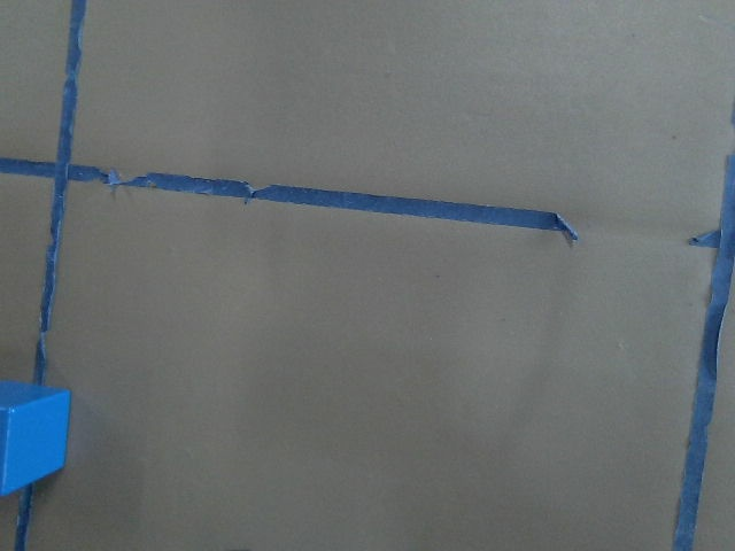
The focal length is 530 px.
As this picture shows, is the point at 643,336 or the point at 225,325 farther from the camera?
the point at 225,325

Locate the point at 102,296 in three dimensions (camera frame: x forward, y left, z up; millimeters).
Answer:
(337, 169, -15)

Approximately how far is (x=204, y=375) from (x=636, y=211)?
0.269m

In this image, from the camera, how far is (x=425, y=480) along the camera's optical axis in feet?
1.013

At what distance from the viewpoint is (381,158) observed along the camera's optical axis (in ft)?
1.023

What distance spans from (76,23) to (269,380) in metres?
0.259

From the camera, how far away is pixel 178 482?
0.330 metres

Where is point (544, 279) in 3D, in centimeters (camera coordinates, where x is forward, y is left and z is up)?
(29.9, -9.9, -0.3)

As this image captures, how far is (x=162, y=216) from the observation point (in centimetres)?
33.1

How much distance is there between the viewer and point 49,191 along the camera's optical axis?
13.45 inches

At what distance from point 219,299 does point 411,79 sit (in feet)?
0.571

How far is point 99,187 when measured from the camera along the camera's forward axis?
33.7 cm

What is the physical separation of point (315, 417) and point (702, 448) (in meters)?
0.216

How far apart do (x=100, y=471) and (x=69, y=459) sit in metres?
0.023

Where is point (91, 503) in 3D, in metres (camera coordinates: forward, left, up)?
(0.338, 0.177, -0.147)

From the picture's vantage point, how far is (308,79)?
31.8 centimetres

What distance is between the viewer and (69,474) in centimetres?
34.0

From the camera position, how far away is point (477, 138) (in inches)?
11.97

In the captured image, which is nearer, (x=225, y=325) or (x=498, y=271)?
(x=498, y=271)

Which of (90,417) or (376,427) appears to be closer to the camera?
(376,427)

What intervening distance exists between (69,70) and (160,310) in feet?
0.543
